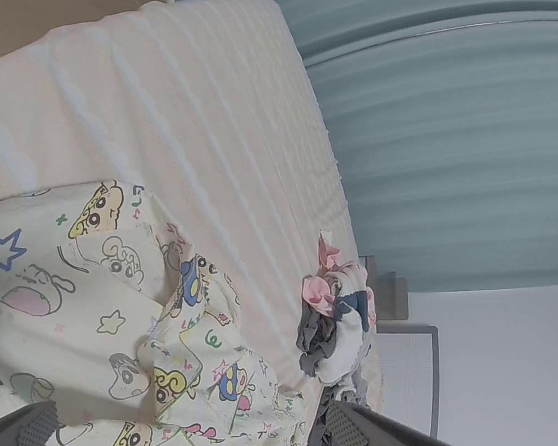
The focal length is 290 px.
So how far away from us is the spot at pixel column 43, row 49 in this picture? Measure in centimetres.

Approximately 16.3 centimetres.

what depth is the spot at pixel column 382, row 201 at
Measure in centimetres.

Close to 166.8 centimetres.

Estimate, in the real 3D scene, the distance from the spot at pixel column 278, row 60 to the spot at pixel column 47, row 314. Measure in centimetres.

About 77.5 centimetres apart.

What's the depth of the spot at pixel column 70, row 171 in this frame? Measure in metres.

0.167 metres or so.

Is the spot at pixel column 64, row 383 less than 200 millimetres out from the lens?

yes

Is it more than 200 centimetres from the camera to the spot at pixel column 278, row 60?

no

